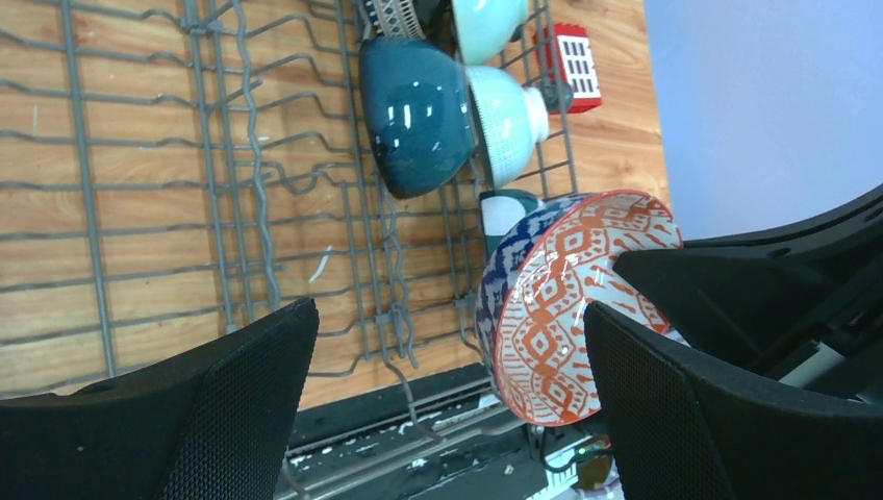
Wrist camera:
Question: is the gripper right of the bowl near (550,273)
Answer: no

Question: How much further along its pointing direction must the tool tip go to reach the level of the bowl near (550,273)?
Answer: 0.070 meters

